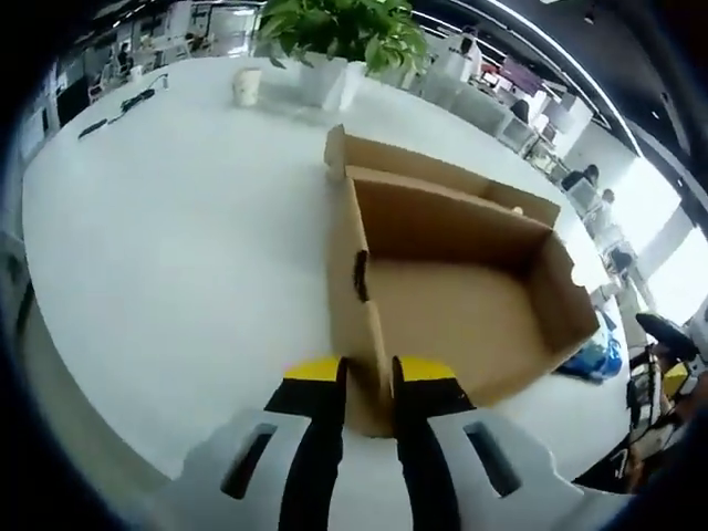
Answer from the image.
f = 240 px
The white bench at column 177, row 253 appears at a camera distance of 17.0 cm.
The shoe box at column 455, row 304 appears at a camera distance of 22.0 cm.
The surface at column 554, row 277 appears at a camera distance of 23.7 cm.
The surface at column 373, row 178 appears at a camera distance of 16.5 cm.
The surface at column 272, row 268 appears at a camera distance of 19.6 cm.
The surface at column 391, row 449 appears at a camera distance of 13.5 cm.
